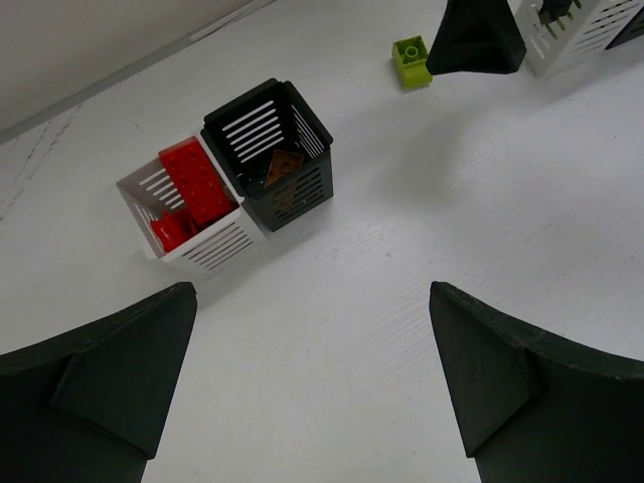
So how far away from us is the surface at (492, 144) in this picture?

16.3 in.

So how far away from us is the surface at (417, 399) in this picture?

14.2 in.

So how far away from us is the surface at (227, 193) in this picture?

13.1 in.

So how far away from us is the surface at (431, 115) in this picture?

16.7 in.

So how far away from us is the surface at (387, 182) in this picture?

16.2 in.

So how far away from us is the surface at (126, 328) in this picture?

4.0 in.

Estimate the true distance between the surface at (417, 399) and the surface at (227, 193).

9.9 in.

